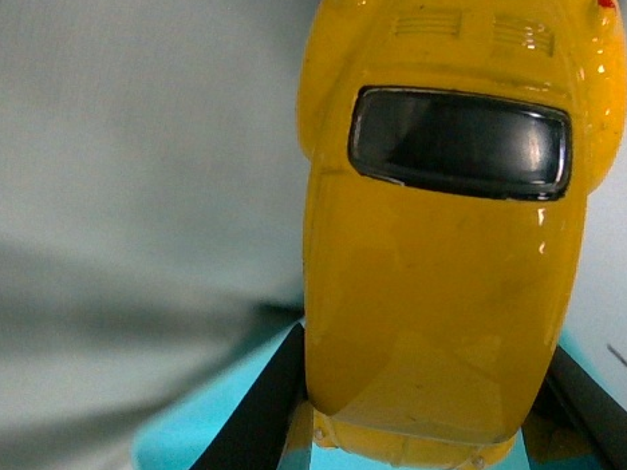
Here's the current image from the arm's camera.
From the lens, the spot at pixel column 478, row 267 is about 6.6 cm away.
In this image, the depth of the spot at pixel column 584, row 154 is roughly 6.3 cm.
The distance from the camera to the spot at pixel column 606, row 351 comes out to 30.4 cm.
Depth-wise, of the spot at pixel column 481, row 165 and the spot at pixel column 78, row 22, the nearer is the spot at pixel column 481, row 165.
